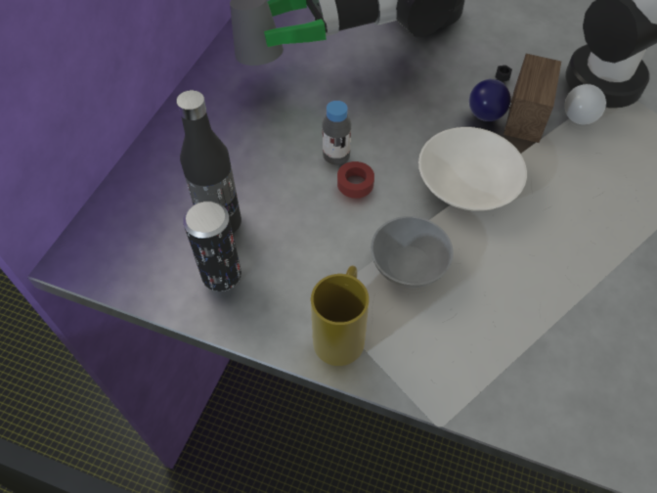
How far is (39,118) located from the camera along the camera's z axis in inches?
30.86

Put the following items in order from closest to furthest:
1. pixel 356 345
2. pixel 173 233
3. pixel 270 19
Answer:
pixel 356 345, pixel 173 233, pixel 270 19

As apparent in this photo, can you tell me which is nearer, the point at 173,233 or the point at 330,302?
the point at 330,302

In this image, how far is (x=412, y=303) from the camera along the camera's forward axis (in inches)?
32.64

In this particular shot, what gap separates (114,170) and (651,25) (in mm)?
836

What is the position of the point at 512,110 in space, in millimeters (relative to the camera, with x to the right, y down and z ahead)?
(286, -211, 955)

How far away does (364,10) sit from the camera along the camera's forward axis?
0.987 m

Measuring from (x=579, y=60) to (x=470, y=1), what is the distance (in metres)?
0.263

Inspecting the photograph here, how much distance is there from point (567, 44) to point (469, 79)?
21.8 centimetres

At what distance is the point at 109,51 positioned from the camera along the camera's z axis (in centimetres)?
86.9

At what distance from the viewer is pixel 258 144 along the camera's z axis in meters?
0.989

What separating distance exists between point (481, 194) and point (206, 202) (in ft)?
1.354

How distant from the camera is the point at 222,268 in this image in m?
0.793

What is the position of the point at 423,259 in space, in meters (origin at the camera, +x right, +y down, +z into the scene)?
(0.132, 0.018, 0.863)

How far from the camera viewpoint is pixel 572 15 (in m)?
1.176

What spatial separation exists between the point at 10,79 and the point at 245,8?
1.198ft

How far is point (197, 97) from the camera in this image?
71.6 centimetres

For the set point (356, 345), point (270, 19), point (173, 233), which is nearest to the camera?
point (356, 345)

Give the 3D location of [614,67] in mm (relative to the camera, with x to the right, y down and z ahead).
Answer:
(468, -292, 998)

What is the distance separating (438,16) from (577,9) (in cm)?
35.4

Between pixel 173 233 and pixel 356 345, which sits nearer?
pixel 356 345

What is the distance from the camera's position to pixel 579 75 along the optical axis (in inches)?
40.54
